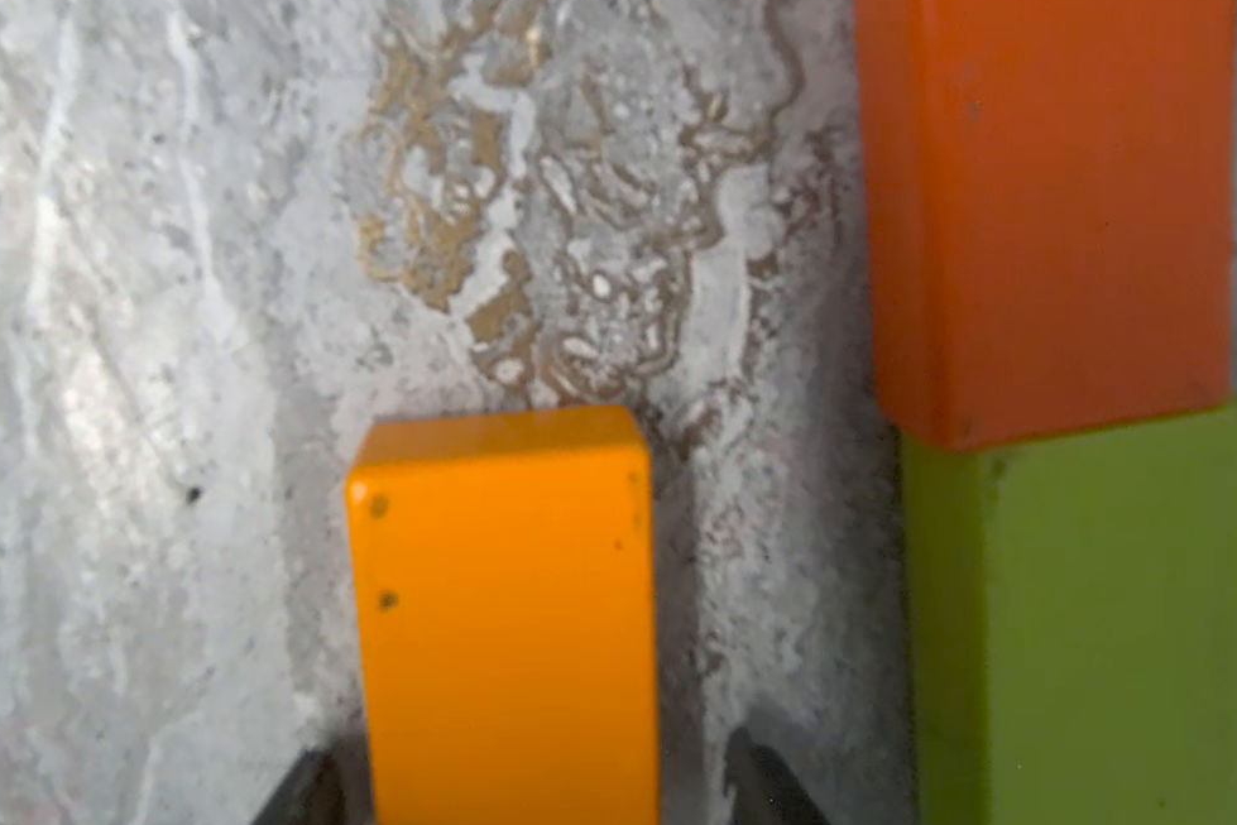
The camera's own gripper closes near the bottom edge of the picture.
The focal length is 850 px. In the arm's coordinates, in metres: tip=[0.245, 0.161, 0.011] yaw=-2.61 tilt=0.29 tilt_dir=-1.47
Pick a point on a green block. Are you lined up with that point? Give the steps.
Green block: at (1086, 692)
Spot straight below the gripper: (548, 801)
Error right in the image ≈ 0.052 m
Error up in the image ≈ 0.018 m
Image right, in the arm's axes = (cos(yaw), sin(yaw)) = (cos(-2.61), sin(-2.61)) = (-0.862, -0.507)
Image up, in the arm's axes = (-sin(yaw), cos(yaw)) = (0.507, -0.862)
Move = error right × image right + error up × image up = 0.052 × (-0.862, -0.507) + 0.018 × (0.507, -0.862) = (-0.036, -0.042) m
Target = tip + move = (0.245, 0.161) + (-0.036, -0.042) = (0.209, 0.119) m
Distance to move = √((-0.036)² + (-0.042)²) = 0.055 m
Lined up (within 0.02 m)? 0.055 ≥ 0.02, so no
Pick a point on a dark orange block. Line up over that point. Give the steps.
Dark orange block: at (1054, 51)
Spot straight below the gripper: (548, 801)
Error right in the image ≈ 0.042 m
Error up in the image ≈ 0.075 m
Image right, in the arm's axes = (cos(yaw), sin(yaw)) = (cos(-2.61), sin(-2.61)) = (-0.862, -0.507)
Image up, in the arm's axes = (-sin(yaw), cos(yaw)) = (0.507, -0.862)
Move = error right × image right + error up × image up = 0.042 × (-0.862, -0.507) + 0.075 × (0.507, -0.862) = (0.002, -0.086) m
Target = tip + move = (0.245, 0.161) + (0.002, -0.086) = (0.247, 0.075) m
Distance to move = √(0.002² + (-0.086)²) = 0.086 m
Already lined up (within 0.02 m)? 0.086 ≥ 0.02, so no
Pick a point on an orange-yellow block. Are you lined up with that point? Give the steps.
Orange-yellow block: at (507, 705)
Spot straight below the gripper: (548, 801)
Error right in the image ≈ -0.006 m
Error up in the image ≈ 0.019 m
Image right, in the arm's axes = (cos(yaw), sin(yaw)) = (cos(-2.61), sin(-2.61)) = (-0.862, -0.507)
Image up, in the arm's axes = (-sin(yaw), cos(yaw)) = (0.507, -0.862)
Move = error right × image right + error up × image up = -0.006 × (-0.862, -0.507) + 0.019 × (0.507, -0.862) = (0.015, -0.013) m
Target = tip + move = (0.245, 0.161) + (0.015, -0.013) = (0.260, 0.148) m
Distance to move = √(0.015² + (-0.013)²) = 0.01985 m
Lined up (within 0.02 m)? 0.01985 < 0.02, so yes
